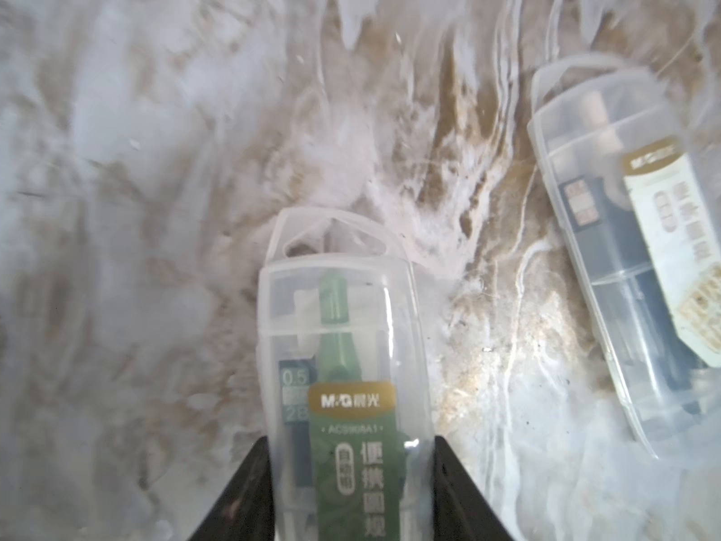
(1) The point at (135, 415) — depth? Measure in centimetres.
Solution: 12.2
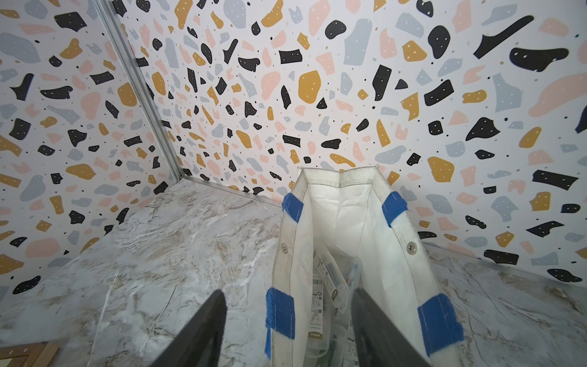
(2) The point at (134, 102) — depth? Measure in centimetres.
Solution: 67.6
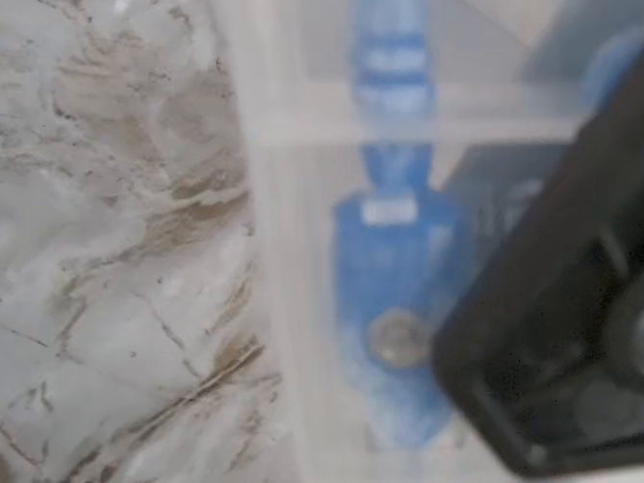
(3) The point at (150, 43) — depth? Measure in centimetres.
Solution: 32.7
